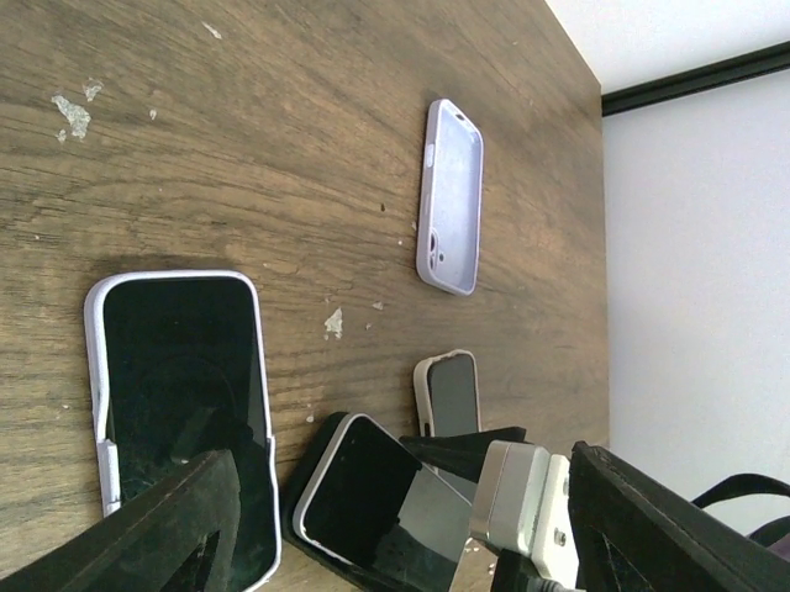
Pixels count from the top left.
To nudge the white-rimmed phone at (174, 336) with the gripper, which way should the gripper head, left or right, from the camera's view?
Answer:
left
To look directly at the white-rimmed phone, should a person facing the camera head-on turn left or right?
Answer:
right
